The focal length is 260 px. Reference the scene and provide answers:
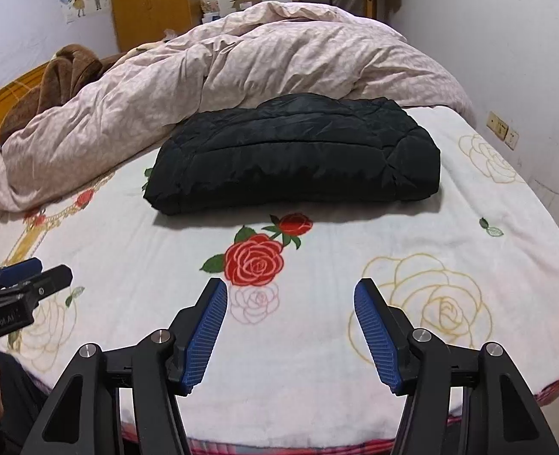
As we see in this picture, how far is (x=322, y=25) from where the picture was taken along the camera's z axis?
57.2 cm

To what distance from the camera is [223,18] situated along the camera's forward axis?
68.2 centimetres

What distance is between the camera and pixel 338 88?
23.72 inches

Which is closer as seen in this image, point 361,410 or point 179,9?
point 361,410

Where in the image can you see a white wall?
[548, 58]

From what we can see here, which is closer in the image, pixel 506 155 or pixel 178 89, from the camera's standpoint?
pixel 178 89

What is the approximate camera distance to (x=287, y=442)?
0.675 feet

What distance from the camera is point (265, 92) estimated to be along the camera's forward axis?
0.622 metres

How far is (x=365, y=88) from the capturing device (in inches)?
23.47

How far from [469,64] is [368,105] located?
1.304m

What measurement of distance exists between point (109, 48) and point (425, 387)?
9.434 ft

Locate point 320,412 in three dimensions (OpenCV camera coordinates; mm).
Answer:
(40, 194, 224)

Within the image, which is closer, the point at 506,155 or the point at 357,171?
the point at 357,171

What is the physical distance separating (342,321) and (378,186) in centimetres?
19.8

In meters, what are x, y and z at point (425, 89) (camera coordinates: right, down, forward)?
(0.389, -0.367, 0.555)

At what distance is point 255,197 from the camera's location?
0.397 metres

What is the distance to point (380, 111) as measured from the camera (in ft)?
1.462

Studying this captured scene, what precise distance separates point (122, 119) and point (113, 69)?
0.252m
